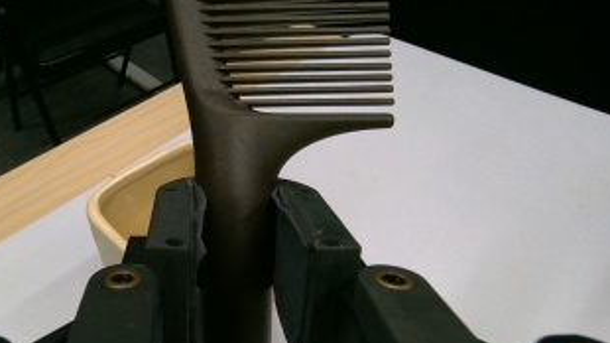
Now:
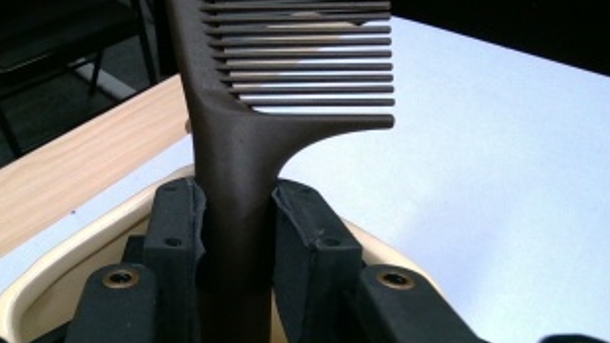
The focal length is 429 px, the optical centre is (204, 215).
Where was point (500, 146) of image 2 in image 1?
[429, 141]
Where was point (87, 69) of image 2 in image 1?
[117, 61]
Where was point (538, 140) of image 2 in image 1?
[459, 137]
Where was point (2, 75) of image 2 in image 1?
[45, 68]
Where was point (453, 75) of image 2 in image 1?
[408, 84]
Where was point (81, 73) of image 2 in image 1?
[112, 65]
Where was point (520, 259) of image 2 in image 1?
[419, 219]
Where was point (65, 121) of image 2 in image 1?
[96, 109]
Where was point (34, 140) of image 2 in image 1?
[68, 126]
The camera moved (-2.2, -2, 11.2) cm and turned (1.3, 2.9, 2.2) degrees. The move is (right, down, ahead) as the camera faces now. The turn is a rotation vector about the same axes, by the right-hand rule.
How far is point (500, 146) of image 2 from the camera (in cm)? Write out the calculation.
Same point in image 1: (429, 141)
Lens distortion: small
With the camera's turn undone = (429, 141) rotated by (-1.3, -2.9, -2.2) degrees = (399, 145)
Disparity in x = 399 − 500 = -101 px
Pixels from centre = 399 − 204 = 195 px
Depth = (focal length × move right − pixels from centre × move ahead) ÷ disparity = (429 × (-2.2) − 195 × 11.2) ÷ (-101) = (-943.8 − 2184) ÷ (-101) = -3127.8 ÷ (-101) = 31.0 cm
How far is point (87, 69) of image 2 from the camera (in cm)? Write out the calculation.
Same point in image 1: (117, 61)
Lens distortion: small
With the camera's turn undone = (117, 61) rotated by (-1.3, -2.9, -2.2) degrees = (89, 74)
Disparity in y = 74 − 69 = 5 px, too small to triangulate
Depth by eye ≈ 156.9 cm
